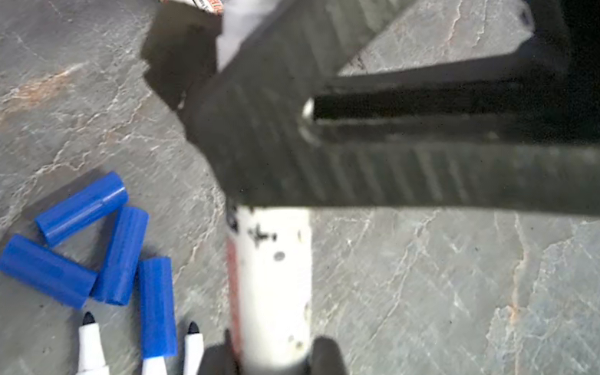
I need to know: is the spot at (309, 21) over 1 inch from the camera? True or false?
True.
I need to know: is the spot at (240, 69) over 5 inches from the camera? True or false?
False.
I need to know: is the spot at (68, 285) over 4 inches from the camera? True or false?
True.
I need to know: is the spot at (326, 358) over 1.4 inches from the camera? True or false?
True.
